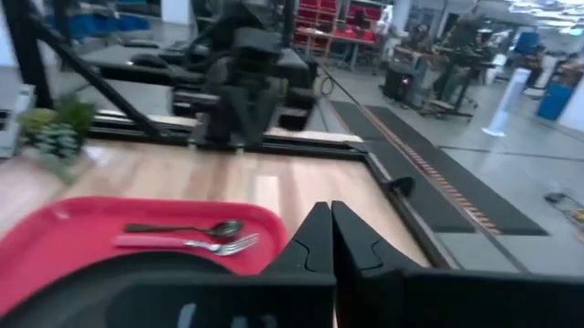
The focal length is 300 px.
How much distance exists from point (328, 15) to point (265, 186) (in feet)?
16.529

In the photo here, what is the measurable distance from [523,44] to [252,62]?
20.053 ft

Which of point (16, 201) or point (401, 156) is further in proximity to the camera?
point (401, 156)

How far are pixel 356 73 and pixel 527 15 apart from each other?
2761 mm

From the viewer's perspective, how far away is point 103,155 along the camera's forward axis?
59.8cm

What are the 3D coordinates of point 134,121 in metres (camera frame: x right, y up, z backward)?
(-0.353, 0.100, -0.645)

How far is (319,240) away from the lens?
74 mm

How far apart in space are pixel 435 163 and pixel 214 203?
2.920 m

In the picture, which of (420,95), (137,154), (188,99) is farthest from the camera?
(420,95)

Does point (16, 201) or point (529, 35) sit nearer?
point (16, 201)

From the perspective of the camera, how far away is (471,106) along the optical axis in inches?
189.02

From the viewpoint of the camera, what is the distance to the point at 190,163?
62.1 centimetres

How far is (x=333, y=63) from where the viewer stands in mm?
5325

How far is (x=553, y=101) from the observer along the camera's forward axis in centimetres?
482.7

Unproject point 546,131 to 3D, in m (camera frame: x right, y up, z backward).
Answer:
(3.965, 0.562, -4.641)

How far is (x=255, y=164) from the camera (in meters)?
0.661

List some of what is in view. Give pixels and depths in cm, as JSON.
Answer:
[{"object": "spoon", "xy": [196, 229], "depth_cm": 44.2}]

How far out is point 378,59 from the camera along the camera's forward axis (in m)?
5.145
